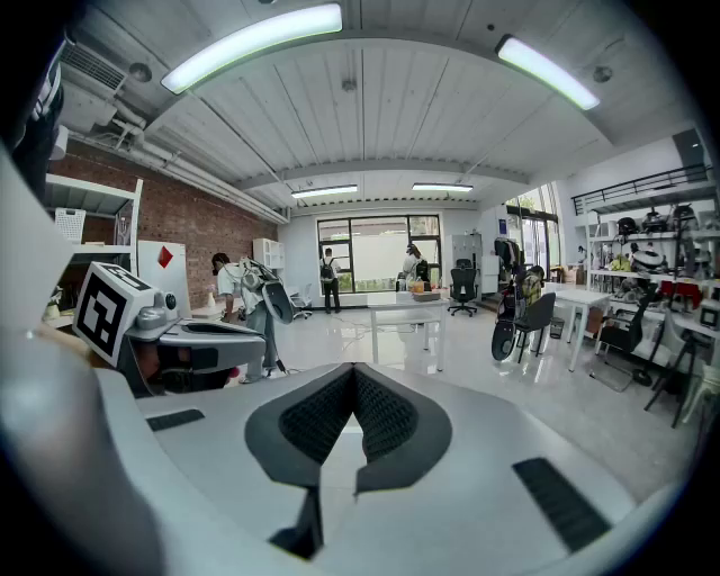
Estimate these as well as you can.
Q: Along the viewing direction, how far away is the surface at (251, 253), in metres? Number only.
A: 3.368
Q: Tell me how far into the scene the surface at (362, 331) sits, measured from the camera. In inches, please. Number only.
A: 119.0
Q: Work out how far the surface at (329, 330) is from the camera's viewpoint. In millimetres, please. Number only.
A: 3199
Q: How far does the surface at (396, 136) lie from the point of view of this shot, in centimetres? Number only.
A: 186.7
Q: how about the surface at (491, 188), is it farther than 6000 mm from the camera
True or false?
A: False.
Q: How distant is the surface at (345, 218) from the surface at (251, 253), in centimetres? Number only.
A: 270.5
